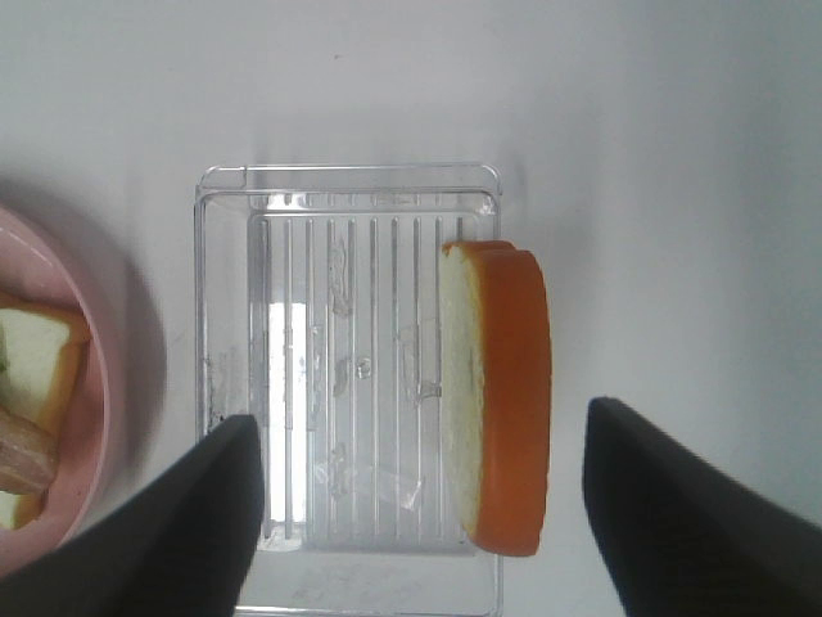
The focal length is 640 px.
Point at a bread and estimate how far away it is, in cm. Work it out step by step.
Pixel: (492, 288)
Opposite edges: (492, 242), (500, 553)
Size in the image = √((500 - 492)² + (553 - 242)²) = 311 px
Real size ≈ 9.6 cm
Depth = focal length × real size / size in the image = 640 × 9.6 / 311 = 19.8 cm
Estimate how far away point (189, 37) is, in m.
0.318
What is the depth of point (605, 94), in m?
0.304
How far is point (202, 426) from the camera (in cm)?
32.6
